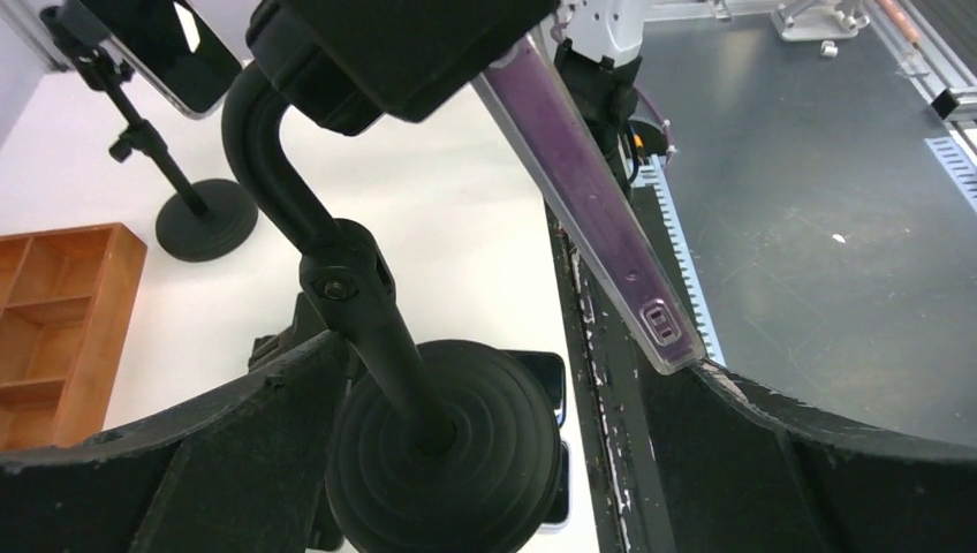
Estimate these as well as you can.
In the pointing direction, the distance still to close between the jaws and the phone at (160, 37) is 29.4 cm.
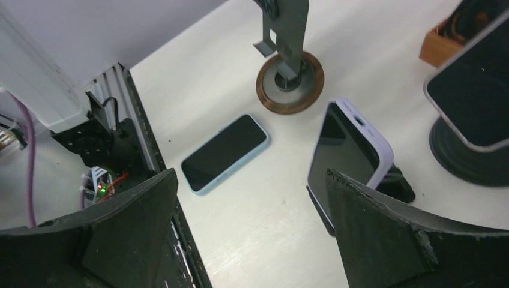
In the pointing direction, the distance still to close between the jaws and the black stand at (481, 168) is 8.4 cm.
